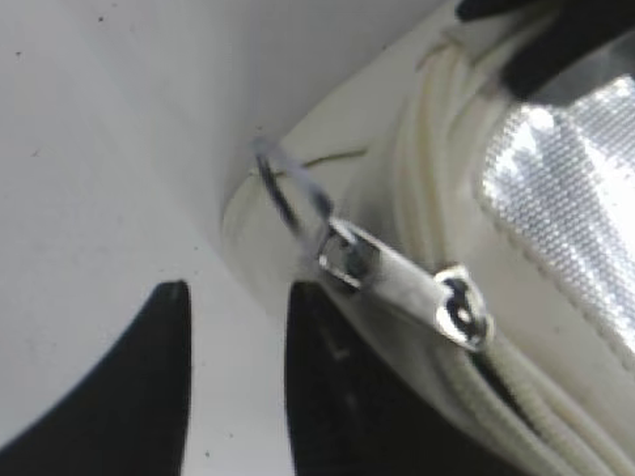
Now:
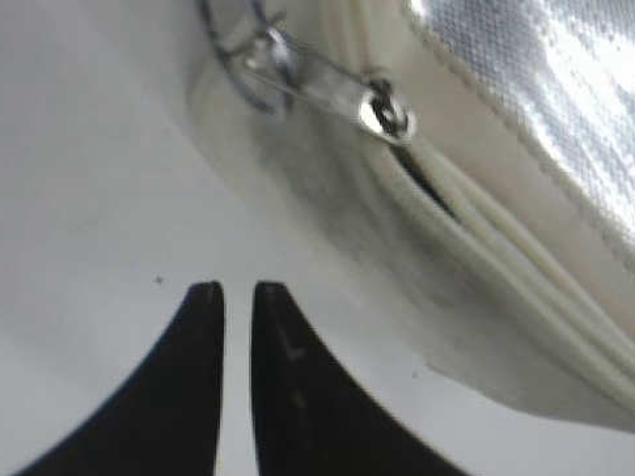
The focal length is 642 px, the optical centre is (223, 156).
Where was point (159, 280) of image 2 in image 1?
hidden
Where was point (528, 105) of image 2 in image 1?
[608, 299]
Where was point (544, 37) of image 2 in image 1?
[622, 225]
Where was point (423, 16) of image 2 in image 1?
[496, 199]
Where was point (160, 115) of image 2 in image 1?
[193, 232]
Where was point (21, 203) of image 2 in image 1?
[46, 320]
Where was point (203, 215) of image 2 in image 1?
[232, 338]
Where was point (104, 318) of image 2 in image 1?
hidden
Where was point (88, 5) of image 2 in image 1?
[127, 120]
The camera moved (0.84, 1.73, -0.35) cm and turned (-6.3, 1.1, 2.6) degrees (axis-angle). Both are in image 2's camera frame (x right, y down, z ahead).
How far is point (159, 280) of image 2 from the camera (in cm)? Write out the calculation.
Match in image 1: hidden, so can't triangulate
Depth: about 23.1 cm
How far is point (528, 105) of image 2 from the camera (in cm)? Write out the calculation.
Match in image 1: (608, 299)
Lens distortion: small
With the camera's turn undone = (608, 299) rotated by (6.3, -1.1, -2.6) degrees = (590, 209)
Parallax in y = 209 - 105 = 104 px
Pixels from centre = 209 - 156 = 53 px
Depth = (focal length * move down - pixels from centre * move ahead) / parallax = (642 * 1.73 - 53 * (-0.35)) / 104 = (1110.66 - (-18.55)) / 104 = 1129.21 / 104 = 10.9 cm
